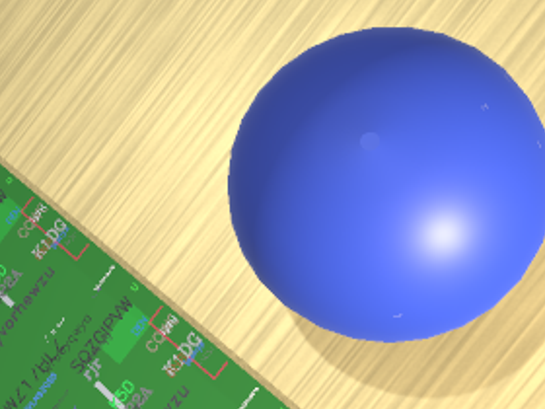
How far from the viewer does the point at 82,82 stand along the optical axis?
249mm

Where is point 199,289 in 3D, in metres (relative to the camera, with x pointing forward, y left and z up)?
(0.229, 0.019, -0.022)

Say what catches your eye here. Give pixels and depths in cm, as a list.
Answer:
- ball (390,184): 16.0 cm

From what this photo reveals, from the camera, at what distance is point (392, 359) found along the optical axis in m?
0.22

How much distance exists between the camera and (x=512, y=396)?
8.29 inches

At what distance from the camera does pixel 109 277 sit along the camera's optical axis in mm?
974

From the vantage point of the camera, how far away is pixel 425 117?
16.2 centimetres

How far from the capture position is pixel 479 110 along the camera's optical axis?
0.544 ft

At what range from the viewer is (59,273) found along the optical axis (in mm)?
986

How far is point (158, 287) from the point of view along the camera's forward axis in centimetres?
23.2

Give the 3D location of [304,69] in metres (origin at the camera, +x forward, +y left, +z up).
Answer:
(0.176, -0.006, 0.026)
